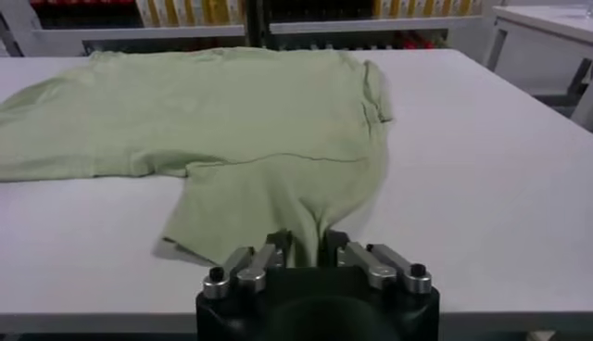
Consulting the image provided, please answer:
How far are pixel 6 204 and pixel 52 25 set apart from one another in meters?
1.399

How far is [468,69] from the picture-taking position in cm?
53.2

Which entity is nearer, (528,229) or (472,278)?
(472,278)

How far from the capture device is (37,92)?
0.475m

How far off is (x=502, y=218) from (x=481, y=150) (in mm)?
106

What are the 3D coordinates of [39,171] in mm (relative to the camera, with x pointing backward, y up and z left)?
(-307, 2, 263)

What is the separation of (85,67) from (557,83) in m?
2.658

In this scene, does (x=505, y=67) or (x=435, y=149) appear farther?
(x=505, y=67)

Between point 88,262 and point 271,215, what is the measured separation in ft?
0.444

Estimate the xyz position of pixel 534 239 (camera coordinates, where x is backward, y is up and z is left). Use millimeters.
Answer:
(-227, -49, -174)

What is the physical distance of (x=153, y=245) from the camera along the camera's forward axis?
0.230 meters

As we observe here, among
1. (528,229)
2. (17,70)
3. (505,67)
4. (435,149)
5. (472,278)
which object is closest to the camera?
(472,278)

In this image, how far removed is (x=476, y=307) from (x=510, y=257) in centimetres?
5.5

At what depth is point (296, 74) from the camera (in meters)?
0.528

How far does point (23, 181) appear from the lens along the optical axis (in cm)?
30.3

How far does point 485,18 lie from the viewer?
1.222 metres

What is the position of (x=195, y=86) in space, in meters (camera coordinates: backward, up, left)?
(-0.488, 0.139, 0.167)

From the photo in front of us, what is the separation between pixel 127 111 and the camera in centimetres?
41.9

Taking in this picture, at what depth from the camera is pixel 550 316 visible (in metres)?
0.185

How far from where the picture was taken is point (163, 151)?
32.2 cm

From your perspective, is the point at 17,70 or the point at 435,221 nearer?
the point at 435,221

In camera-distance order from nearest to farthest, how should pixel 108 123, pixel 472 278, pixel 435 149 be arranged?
pixel 472 278 < pixel 435 149 < pixel 108 123

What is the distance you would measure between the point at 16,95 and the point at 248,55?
376 mm
